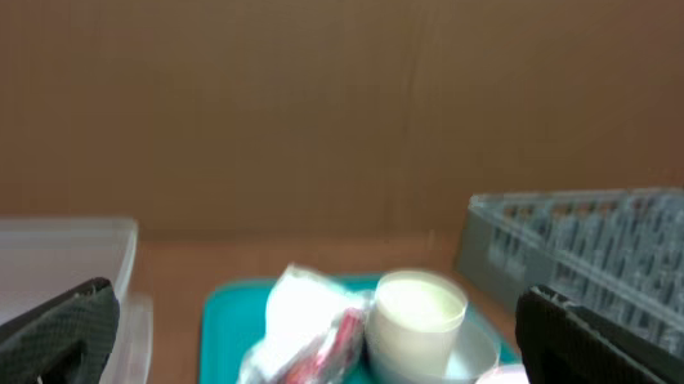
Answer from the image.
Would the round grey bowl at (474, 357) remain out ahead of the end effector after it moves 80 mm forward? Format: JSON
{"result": true}
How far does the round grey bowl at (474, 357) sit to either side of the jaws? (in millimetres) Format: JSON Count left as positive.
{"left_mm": -144}
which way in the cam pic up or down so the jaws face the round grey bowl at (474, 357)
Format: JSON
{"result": "down"}
